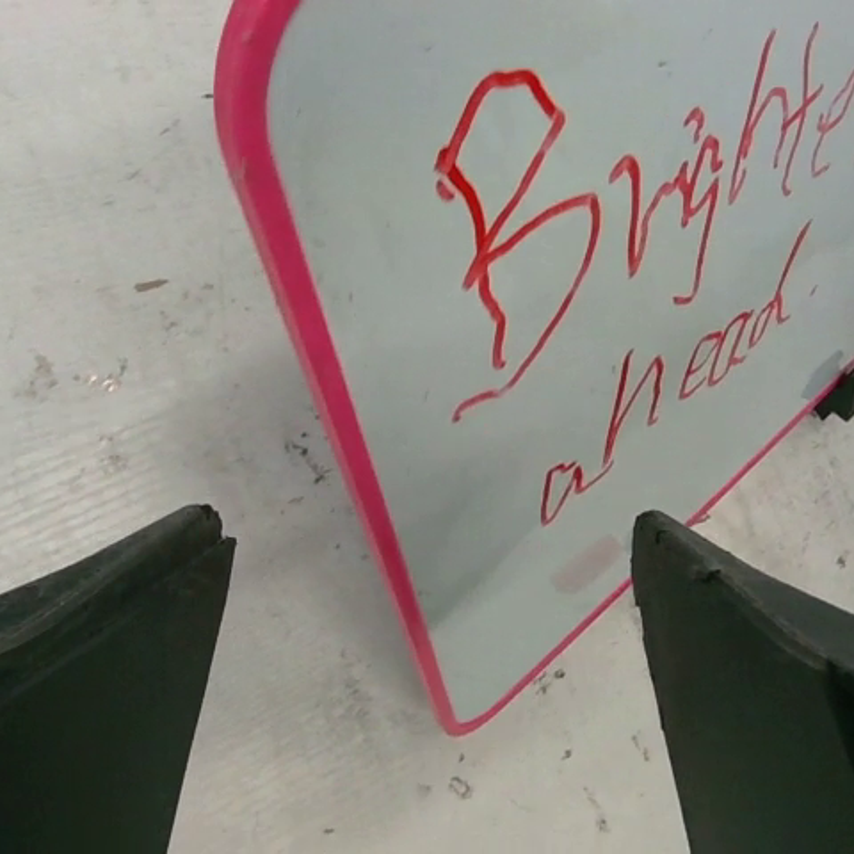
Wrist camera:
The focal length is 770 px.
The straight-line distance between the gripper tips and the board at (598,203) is 8cm.
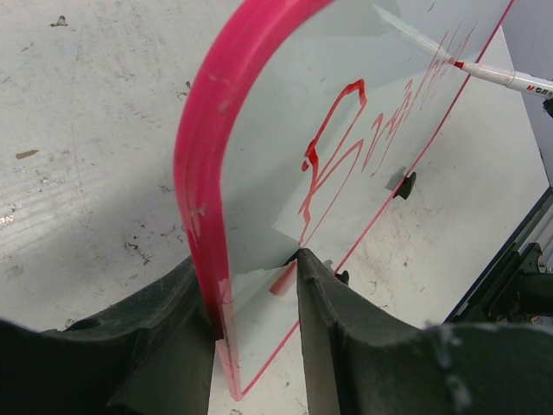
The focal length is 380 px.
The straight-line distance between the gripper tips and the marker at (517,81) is 19cm.
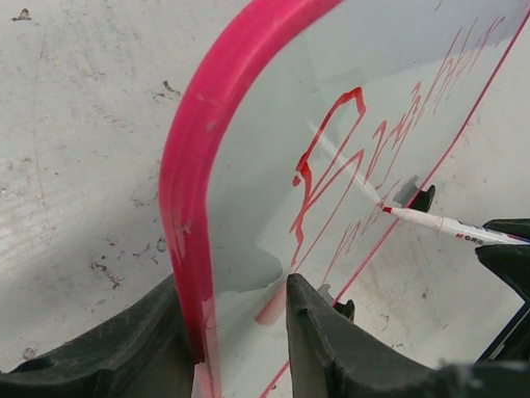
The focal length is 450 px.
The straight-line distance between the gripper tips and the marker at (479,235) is 17cm.
